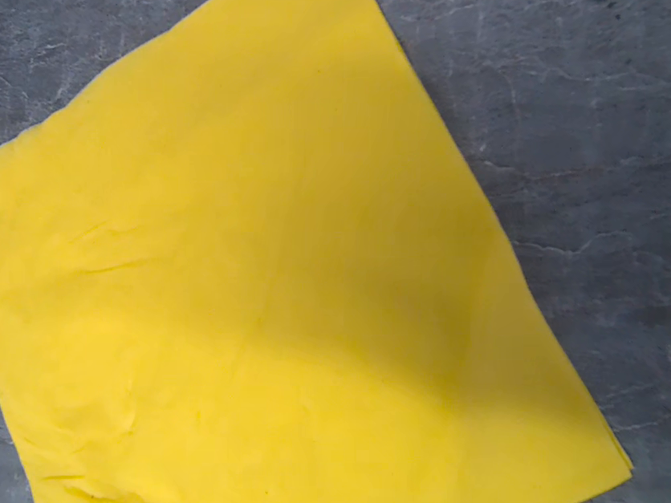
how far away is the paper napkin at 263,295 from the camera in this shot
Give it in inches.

7.5 inches.

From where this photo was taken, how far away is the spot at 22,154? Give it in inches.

8.1 inches.

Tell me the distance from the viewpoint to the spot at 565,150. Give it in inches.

7.3 inches.

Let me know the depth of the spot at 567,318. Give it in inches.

7.1 inches.

